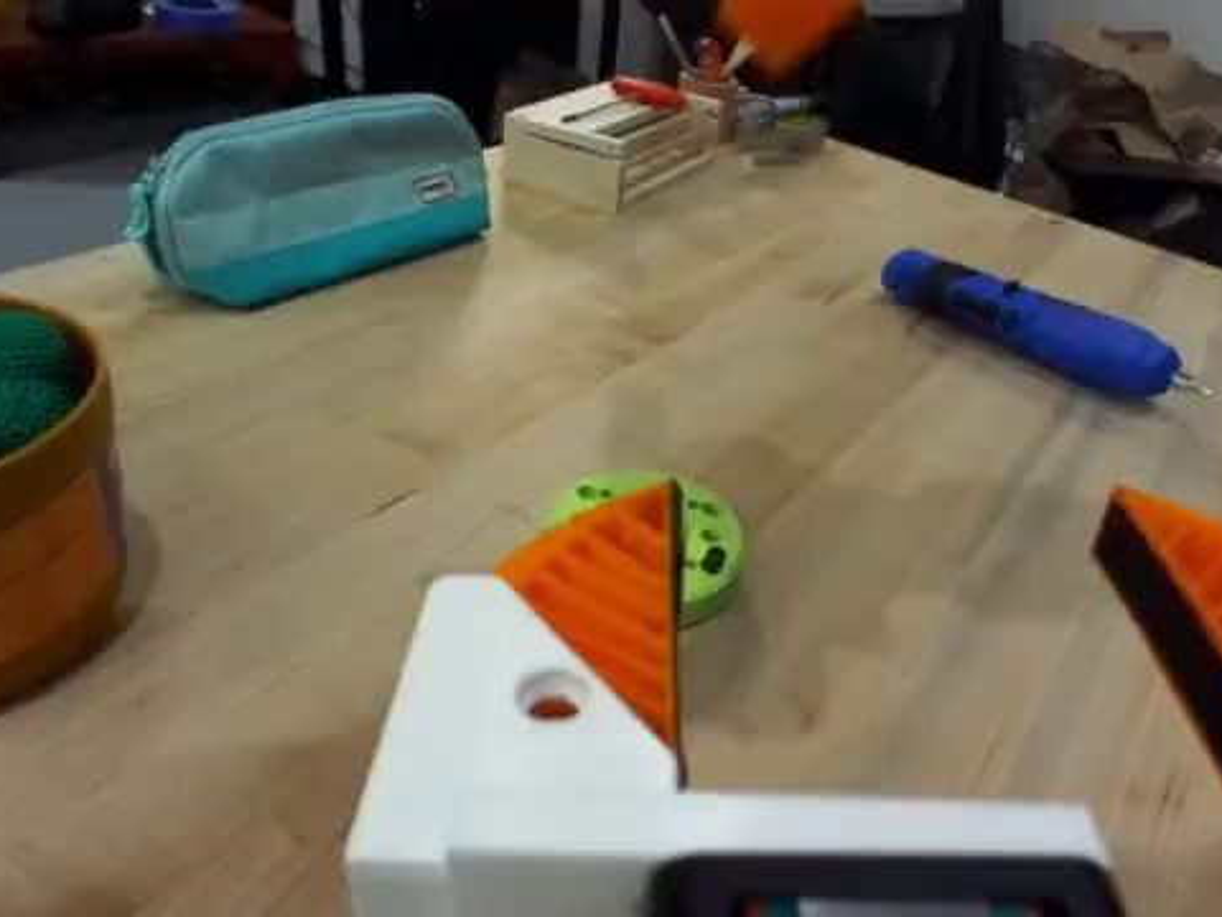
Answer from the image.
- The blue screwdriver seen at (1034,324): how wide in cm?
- 4.5 centimetres.
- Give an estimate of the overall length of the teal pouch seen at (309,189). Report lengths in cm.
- 22.8 centimetres.
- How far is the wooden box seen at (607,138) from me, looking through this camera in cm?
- 73.6 centimetres.
